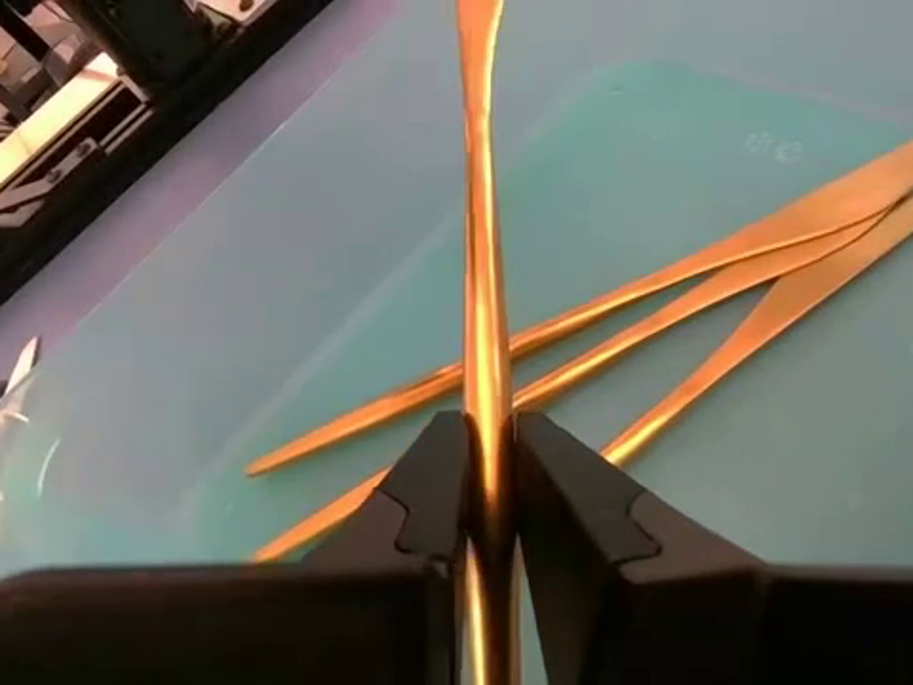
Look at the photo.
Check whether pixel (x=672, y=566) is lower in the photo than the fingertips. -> Yes.
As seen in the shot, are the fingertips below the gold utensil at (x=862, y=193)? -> Yes.
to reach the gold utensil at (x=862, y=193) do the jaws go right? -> Yes
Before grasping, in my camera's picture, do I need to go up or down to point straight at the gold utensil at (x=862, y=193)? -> Up in the wrist-cam view.
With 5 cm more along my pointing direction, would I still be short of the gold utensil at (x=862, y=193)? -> Yes
